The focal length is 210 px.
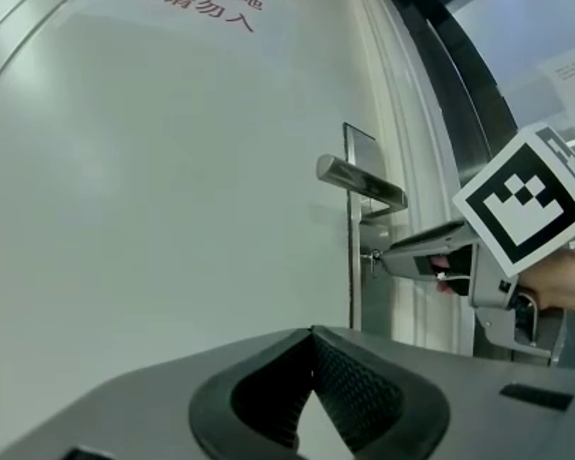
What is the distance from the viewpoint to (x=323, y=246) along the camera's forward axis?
0.756 feet

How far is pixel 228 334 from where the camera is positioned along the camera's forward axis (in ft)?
0.558

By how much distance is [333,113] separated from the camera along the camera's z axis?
0.278 meters

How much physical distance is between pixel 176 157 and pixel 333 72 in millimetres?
292

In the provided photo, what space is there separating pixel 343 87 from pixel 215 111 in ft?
0.749

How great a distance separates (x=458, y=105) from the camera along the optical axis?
1.560 feet

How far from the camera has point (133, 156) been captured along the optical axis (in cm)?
15.6

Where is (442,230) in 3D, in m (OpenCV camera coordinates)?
(0.164, 0.001, 0.194)

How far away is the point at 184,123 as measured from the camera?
18.0cm

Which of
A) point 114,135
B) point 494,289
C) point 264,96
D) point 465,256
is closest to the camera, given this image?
point 494,289

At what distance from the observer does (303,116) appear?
25.0 cm

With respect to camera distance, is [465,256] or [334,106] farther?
[334,106]

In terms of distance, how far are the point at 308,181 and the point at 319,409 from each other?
25.1 centimetres

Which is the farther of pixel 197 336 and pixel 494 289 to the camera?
pixel 197 336

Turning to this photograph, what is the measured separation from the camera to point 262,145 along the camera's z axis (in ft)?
0.708

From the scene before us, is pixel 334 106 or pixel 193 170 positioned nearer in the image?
pixel 193 170

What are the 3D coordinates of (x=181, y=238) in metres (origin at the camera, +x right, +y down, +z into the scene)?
(-0.086, 0.007, 0.167)

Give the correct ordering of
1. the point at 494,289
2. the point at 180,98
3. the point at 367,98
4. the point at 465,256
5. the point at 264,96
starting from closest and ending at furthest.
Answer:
the point at 494,289 < the point at 465,256 < the point at 180,98 < the point at 264,96 < the point at 367,98

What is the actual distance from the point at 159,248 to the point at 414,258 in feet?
0.704

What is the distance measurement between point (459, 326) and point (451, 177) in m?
0.314

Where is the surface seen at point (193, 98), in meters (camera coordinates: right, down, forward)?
(-0.097, -0.131, 0.187)

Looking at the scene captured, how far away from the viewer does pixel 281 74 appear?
0.246 metres

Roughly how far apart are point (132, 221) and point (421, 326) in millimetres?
348
